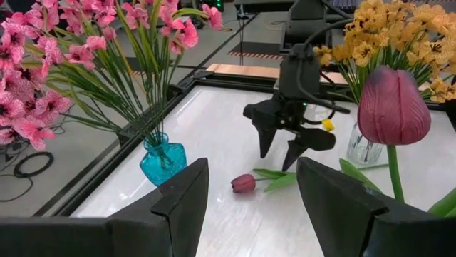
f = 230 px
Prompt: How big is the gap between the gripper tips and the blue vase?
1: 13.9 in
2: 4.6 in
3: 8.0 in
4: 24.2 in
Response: 1

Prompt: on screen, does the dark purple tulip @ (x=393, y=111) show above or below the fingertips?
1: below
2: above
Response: 2

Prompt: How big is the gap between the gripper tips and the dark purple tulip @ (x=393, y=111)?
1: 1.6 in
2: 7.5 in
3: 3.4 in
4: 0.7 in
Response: 3

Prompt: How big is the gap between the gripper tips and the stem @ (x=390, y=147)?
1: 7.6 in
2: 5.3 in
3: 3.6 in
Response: 3

